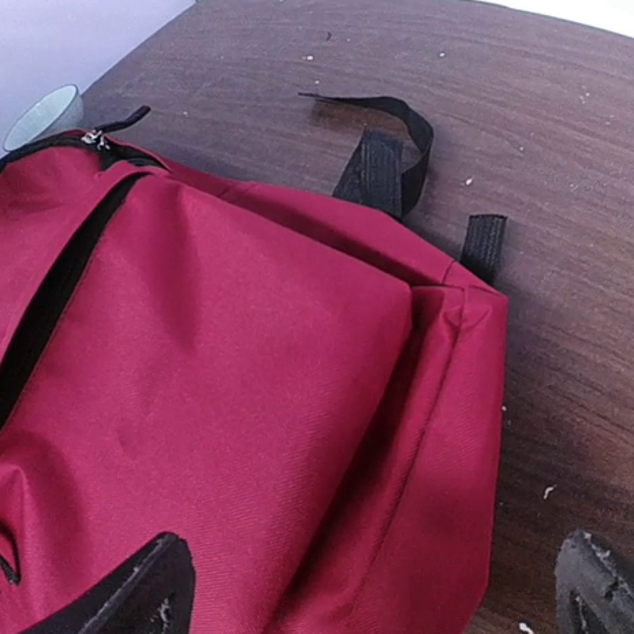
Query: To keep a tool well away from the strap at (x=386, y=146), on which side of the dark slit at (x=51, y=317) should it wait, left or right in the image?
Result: left
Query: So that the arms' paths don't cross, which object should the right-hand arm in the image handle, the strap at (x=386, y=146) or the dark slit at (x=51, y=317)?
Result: the strap
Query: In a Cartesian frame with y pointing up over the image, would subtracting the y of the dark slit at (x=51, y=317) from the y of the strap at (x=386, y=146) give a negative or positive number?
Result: positive
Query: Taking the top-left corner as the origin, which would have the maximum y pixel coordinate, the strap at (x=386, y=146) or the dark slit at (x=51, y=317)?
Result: the dark slit
